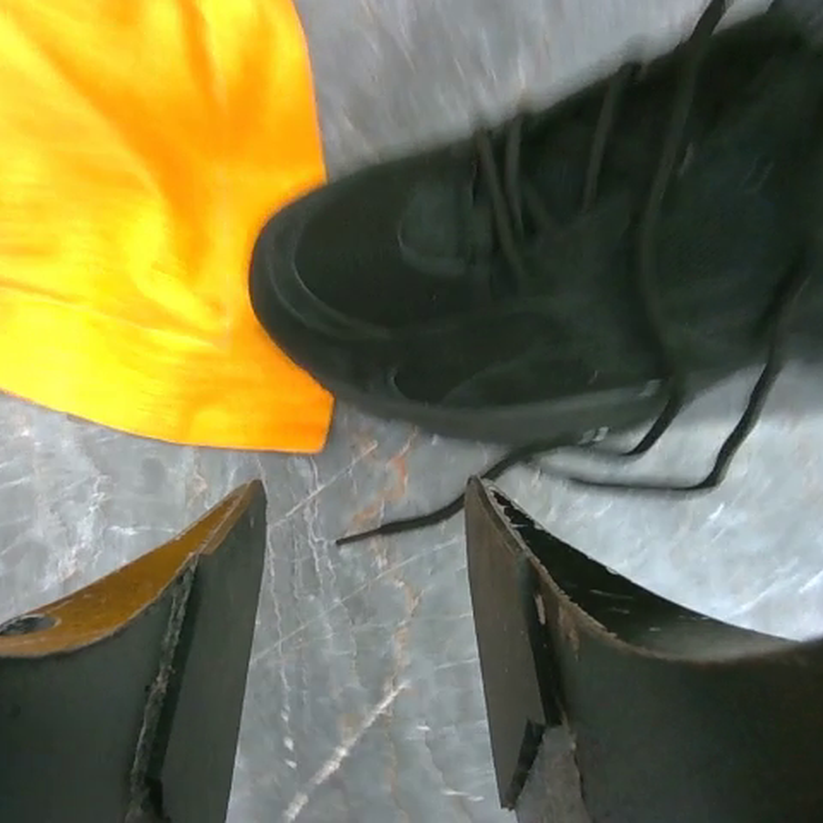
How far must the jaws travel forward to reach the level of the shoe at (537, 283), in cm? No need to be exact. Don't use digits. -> seven centimetres
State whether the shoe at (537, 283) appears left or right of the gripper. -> right
